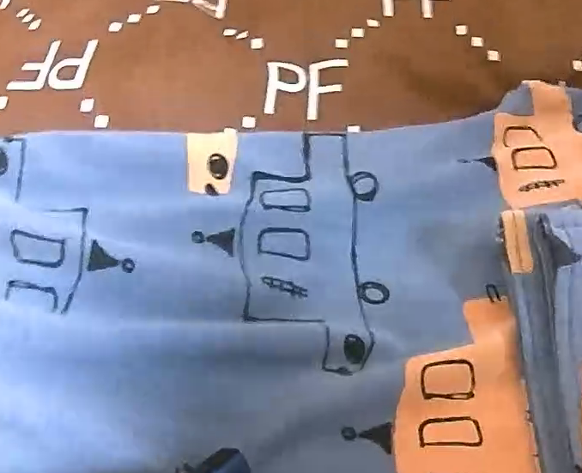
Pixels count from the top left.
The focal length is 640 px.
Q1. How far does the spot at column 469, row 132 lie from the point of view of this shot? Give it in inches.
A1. Approximately 9.3 inches

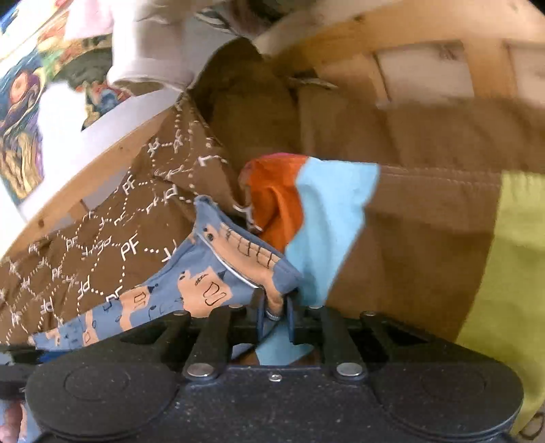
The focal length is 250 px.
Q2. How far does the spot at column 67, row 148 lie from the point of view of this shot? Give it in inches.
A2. Approximately 17.5 inches

